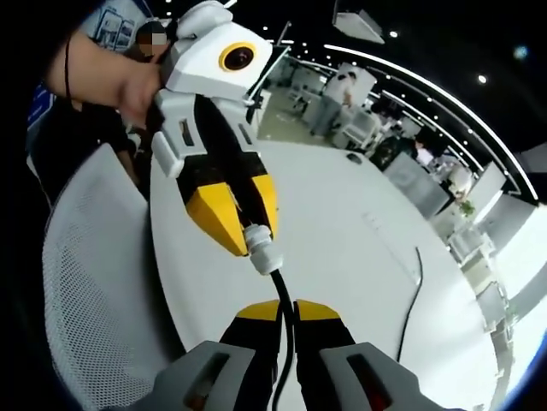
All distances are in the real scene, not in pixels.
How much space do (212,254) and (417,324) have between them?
1.745ft

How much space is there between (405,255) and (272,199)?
576 mm

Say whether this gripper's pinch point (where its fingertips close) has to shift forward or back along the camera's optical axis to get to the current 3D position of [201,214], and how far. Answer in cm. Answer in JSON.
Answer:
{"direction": "back", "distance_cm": 2.4}

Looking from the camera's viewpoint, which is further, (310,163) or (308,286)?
(310,163)

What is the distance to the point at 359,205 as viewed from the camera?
594 mm

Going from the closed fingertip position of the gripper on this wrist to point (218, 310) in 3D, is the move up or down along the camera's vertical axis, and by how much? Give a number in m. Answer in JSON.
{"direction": "down", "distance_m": 0.082}

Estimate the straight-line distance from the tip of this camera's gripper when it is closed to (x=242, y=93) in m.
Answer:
0.172

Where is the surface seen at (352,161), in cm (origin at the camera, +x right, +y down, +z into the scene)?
(38.6, -28.3, 90.9)

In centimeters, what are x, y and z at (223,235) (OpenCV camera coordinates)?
(-3.6, 1.4, 10.7)

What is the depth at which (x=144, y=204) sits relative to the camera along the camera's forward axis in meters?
0.299

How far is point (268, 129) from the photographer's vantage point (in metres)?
2.817

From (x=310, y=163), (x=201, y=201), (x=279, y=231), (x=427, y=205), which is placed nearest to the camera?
(x=201, y=201)

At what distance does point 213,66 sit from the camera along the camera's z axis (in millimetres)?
84

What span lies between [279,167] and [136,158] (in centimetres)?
71.6

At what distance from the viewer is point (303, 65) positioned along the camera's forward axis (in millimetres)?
4003

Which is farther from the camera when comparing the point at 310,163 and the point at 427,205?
the point at 427,205

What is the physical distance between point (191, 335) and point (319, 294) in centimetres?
23.0

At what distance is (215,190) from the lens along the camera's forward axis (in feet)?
0.337

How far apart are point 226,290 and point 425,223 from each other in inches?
40.93

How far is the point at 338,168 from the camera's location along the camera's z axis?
0.748m

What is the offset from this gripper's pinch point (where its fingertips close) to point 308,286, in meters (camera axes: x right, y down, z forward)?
(0.046, 0.073, 0.188)

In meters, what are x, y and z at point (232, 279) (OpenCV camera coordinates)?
(-0.081, 0.108, 0.274)

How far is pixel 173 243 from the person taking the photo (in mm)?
274

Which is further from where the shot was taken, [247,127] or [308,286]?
[308,286]

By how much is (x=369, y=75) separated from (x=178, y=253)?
5175 mm

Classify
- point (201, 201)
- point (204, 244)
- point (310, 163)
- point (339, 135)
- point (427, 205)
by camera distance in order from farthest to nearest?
point (339, 135) > point (427, 205) > point (310, 163) > point (204, 244) > point (201, 201)

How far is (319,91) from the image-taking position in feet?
12.886
